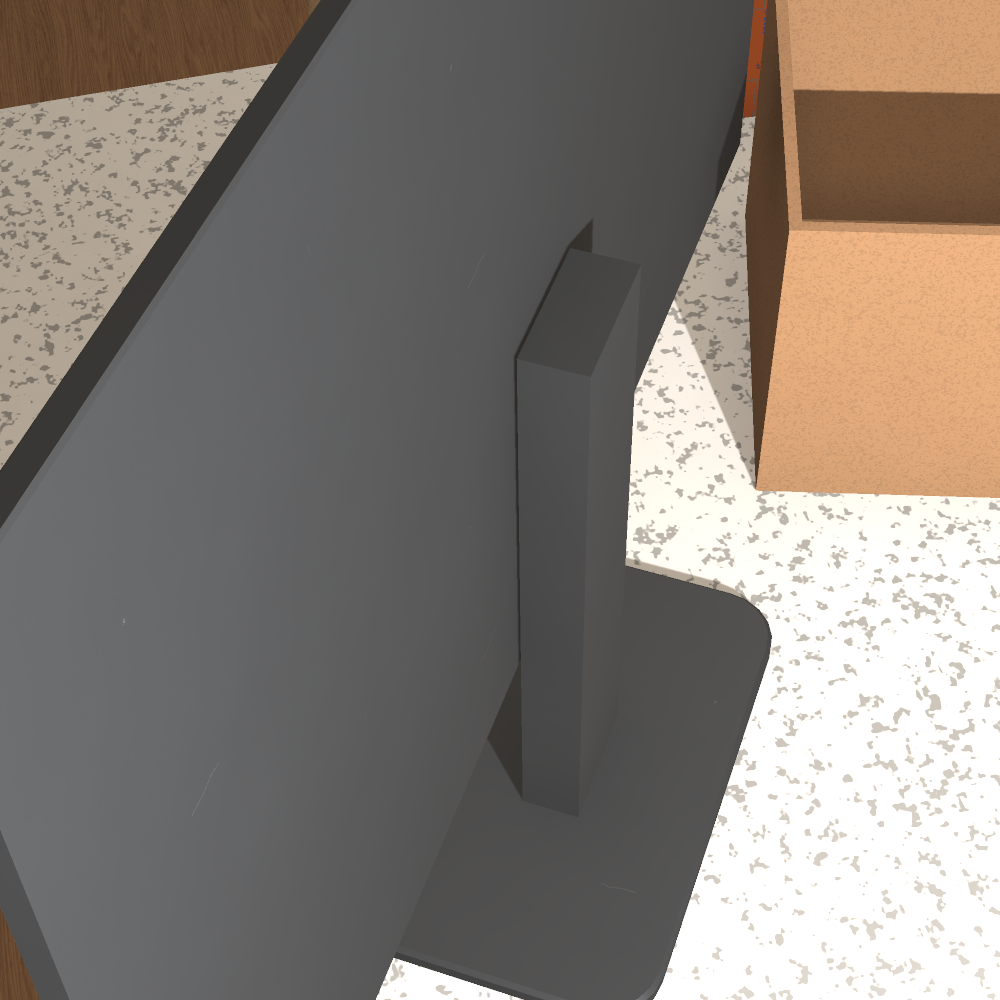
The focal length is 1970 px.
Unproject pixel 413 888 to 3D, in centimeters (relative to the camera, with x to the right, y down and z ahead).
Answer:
(-3.0, 13.6, 69.1)

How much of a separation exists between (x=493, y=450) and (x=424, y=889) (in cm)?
24.9

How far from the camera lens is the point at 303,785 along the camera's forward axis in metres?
0.533

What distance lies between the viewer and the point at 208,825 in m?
0.467

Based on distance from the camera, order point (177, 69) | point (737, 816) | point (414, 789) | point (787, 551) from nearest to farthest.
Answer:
1. point (414, 789)
2. point (737, 816)
3. point (787, 551)
4. point (177, 69)

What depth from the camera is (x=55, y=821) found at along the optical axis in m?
0.381

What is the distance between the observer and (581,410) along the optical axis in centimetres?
64.3

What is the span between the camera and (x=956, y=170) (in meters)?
1.053

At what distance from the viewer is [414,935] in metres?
0.802

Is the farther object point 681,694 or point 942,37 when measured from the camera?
point 942,37

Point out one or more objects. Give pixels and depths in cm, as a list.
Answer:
- monitor (381, 535): 54.4 cm

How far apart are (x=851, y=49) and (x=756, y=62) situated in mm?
125

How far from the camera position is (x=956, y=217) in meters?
1.078

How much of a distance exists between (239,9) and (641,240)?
2.061 m

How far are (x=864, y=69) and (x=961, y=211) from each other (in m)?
0.114

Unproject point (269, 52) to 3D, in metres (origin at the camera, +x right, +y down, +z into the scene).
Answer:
(-0.311, -0.603, 2.663)

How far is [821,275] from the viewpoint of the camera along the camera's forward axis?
2.797 ft

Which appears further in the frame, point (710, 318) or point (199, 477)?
point (710, 318)
